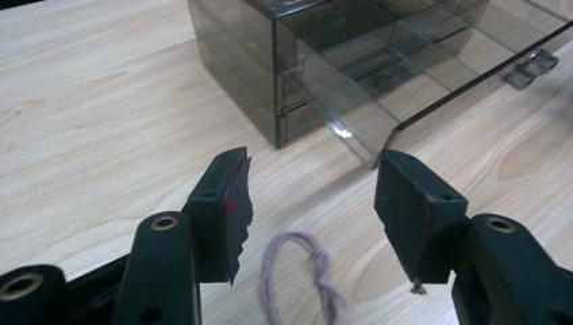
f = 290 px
Can you estimate how far the point at 93,20 is from the point at 230,50? (Unit: millimeters)
231mm
Which of the point at 277,301 and the point at 420,278 is the camera farther from?
the point at 277,301
What distance is the point at 496,243 from the camera at? (Unit: millimeters)
61mm
